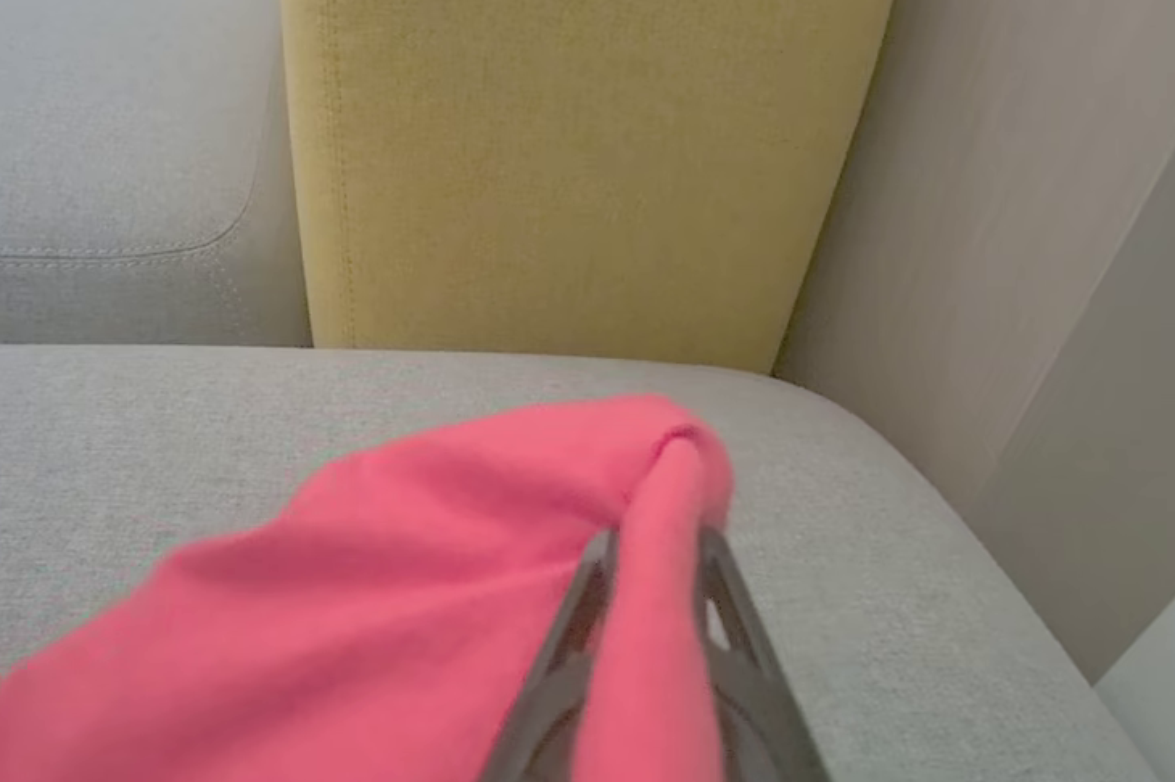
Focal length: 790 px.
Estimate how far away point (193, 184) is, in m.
0.50
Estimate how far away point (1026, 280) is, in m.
0.37
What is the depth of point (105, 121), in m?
0.52
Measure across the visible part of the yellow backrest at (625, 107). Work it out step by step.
Physical size ~ 29.9 cm
Endpoints: (290, 107), (860, 107)
Size in the image = 860 - 290 = 570 px
